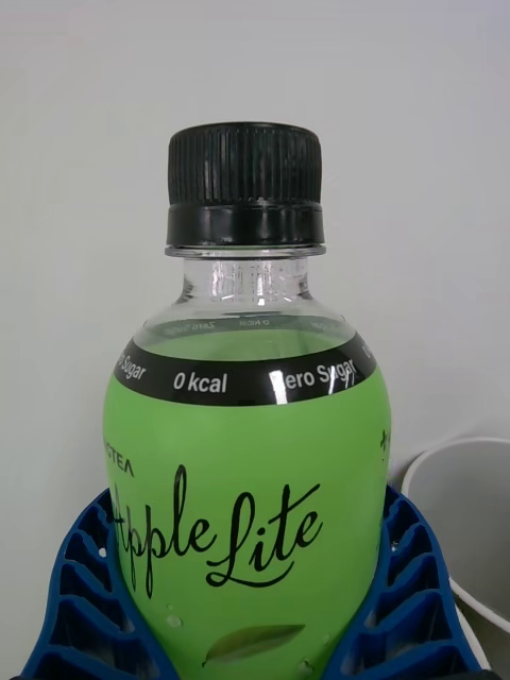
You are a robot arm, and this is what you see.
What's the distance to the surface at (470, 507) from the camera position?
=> Around 41.5 centimeters
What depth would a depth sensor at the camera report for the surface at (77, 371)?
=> Around 26.1 centimeters
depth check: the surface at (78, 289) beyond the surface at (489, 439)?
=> No
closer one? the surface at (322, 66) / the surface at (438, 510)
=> The surface at (322, 66)
